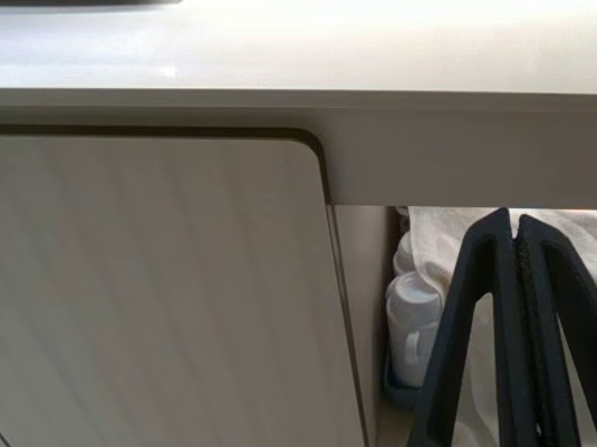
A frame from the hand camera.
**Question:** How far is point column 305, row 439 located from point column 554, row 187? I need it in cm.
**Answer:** approx. 40.9 cm

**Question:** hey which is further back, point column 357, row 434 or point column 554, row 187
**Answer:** point column 357, row 434

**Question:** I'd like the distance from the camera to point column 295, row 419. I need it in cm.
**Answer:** approx. 75.6 cm

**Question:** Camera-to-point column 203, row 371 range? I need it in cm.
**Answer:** approx. 72.9 cm

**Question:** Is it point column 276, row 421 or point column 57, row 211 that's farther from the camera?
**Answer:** point column 276, row 421

